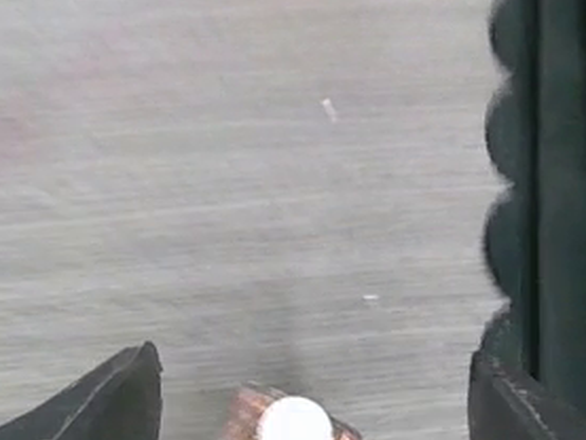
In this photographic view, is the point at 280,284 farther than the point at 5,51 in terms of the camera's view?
No

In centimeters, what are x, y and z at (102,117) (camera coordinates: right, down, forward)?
(-5.9, -3.1, 26.2)

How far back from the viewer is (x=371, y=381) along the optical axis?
0.784ft

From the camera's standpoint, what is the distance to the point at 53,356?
23.8 cm

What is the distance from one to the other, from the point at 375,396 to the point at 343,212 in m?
0.057

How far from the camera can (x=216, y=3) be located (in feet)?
0.903

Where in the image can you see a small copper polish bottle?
[293, 438]

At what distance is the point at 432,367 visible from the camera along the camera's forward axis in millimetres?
241

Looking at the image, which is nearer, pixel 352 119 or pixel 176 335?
pixel 176 335

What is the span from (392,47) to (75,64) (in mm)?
101

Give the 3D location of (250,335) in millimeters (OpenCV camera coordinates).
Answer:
(-12, 34, 242)

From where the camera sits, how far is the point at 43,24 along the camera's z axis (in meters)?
0.271

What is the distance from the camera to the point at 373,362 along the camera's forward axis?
9.48 inches

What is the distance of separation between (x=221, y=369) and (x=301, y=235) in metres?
0.047

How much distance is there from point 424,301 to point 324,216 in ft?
0.130

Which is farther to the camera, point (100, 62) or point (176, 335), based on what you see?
point (100, 62)

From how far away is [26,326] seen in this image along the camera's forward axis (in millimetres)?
241

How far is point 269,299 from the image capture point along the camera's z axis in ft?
0.806
